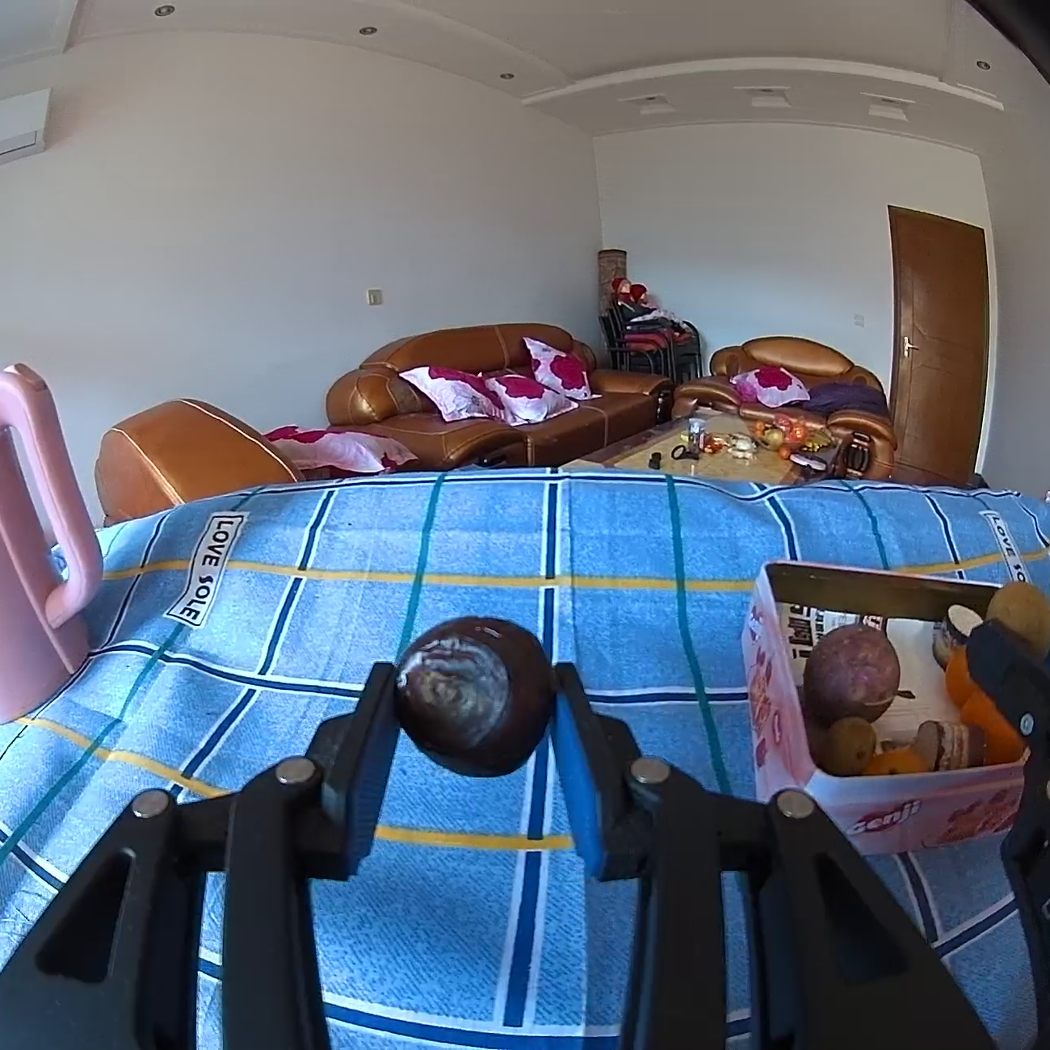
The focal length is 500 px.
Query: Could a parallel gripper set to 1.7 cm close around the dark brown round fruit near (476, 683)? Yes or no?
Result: no
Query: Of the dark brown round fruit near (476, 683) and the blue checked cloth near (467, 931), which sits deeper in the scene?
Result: the blue checked cloth
